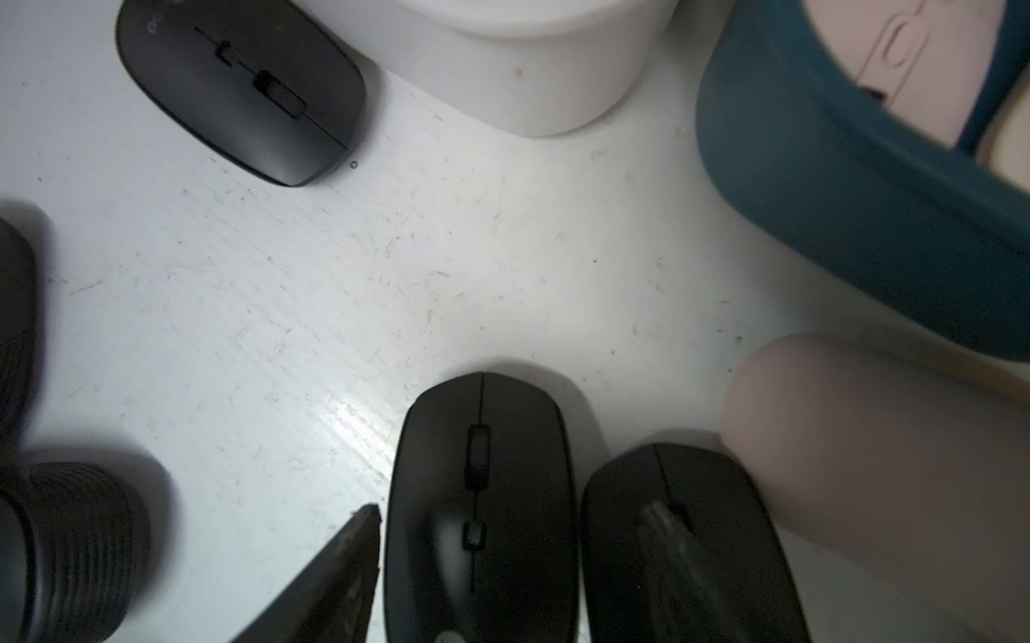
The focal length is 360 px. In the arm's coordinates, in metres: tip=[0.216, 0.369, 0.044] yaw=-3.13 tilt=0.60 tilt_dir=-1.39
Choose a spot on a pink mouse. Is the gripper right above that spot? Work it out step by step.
Pink mouse: at (869, 444)
Where the gripper would land: (515, 516)
Gap right in the image: about 0.090 m
Gap up in the image: about 0.021 m
Image right, in the arm's axes = (cos(yaw), sin(yaw)) = (cos(-3.13), sin(-3.13)) = (-1.000, -0.012)
Image up, in the arm's axes = (-sin(yaw), cos(yaw)) = (0.012, -1.000)
Move = gap right * image right + gap up * image up = 0.090 * (-1.000, -0.012) + 0.021 * (0.012, -1.000) = (-0.090, -0.022) m
New position = tip + move = (0.216, 0.369) + (-0.090, -0.022) = (0.126, 0.347) m
Length of the move = sqrt((-0.090)^2 + (-0.022)^2) = 0.093 m
Lined up (within 0.02 m)? 0.093 >= 0.02, so no
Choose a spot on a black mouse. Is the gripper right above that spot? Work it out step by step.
Black mouse: at (480, 491)
Where the gripper would land: (515, 516)
Gap right in the image: about -0.010 m
Gap up in the image: about 0.006 m
Image right, in the arm's axes = (cos(yaw), sin(yaw)) = (cos(-3.13), sin(-3.13)) = (-1.000, -0.012)
Image up, in the arm's axes = (-sin(yaw), cos(yaw)) = (0.012, -1.000)
Move = gap right * image right + gap up * image up = -0.010 * (-1.000, -0.012) + 0.006 * (0.012, -1.000) = (0.010, -0.006) m
New position = tip + move = (0.216, 0.369) + (0.010, -0.006) = (0.226, 0.363) m
Length of the move = sqrt(0.010^2 + (-0.006)^2) = 0.012 m
Lined up (within 0.02 m)? 0.012 < 0.02, so yes
